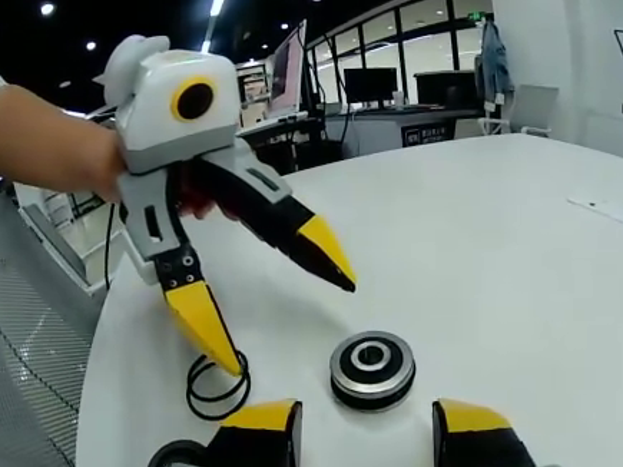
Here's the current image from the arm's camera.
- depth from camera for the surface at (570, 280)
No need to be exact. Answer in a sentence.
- The distance from the camera to the surface at (570, 280) is 17 cm.
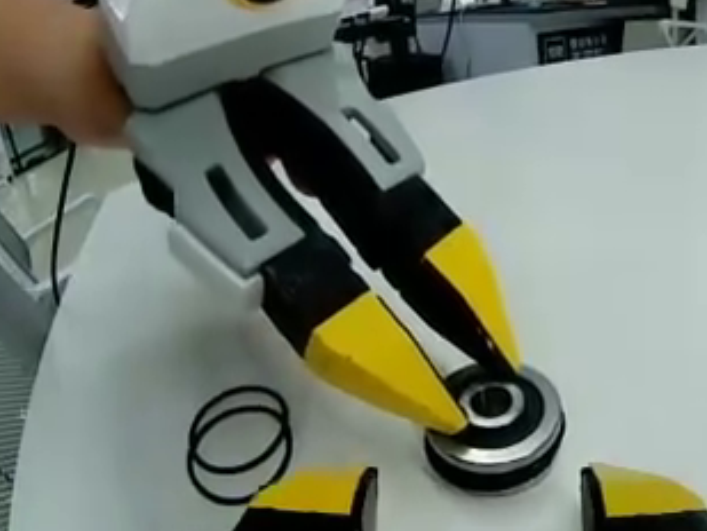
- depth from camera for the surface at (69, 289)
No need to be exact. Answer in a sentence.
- The distance from the camera to the surface at (69, 289) is 33 cm.
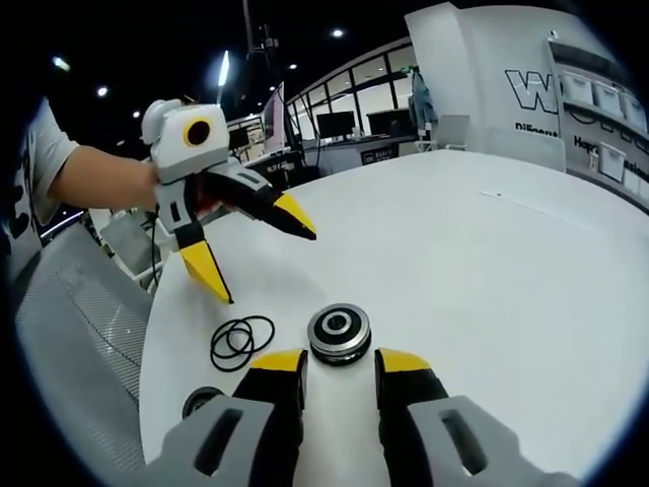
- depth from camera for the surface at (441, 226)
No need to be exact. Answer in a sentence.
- The distance from the camera to the surface at (441, 226) is 25 cm.
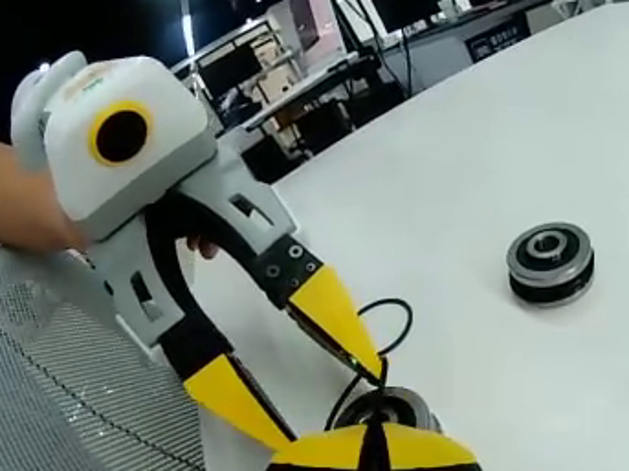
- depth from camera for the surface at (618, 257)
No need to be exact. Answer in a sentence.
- The distance from the camera to the surface at (618, 257) is 14 cm.
